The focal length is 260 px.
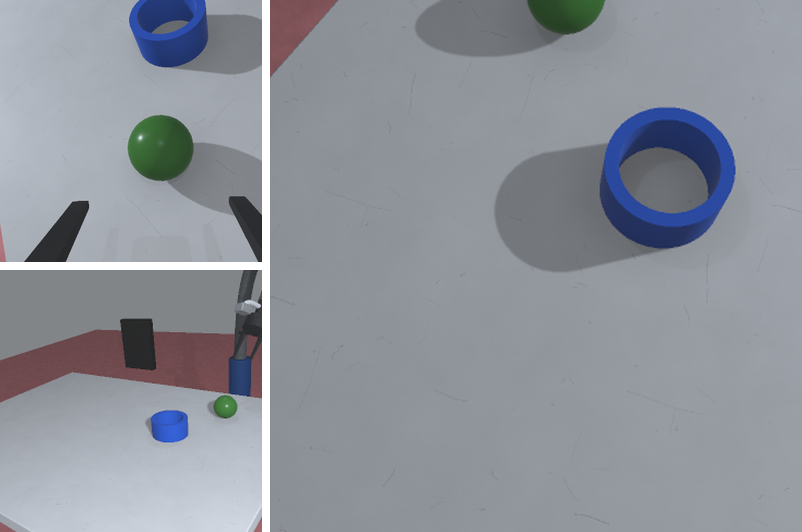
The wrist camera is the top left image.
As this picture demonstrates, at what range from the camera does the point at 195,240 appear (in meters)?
0.244

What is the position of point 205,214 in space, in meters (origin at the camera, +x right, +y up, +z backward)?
(0.073, -0.081, -0.251)

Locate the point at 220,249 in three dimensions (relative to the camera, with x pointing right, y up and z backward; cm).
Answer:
(8.2, -10.8, -23.4)

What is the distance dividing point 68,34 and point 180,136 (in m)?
0.301

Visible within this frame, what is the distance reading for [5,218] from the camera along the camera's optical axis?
0.322 metres

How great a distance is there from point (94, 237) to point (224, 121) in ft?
0.611

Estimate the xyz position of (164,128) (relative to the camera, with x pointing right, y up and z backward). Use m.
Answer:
(0.031, 0.002, -0.236)

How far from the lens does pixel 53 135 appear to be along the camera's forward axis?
1.168ft

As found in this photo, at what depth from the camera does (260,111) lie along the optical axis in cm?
27.9

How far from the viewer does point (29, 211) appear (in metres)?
0.316

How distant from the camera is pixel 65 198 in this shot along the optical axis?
0.309 meters

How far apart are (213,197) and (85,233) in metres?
0.137

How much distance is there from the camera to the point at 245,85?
29.9 centimetres

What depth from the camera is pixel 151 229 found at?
262 mm

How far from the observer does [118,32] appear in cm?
40.9
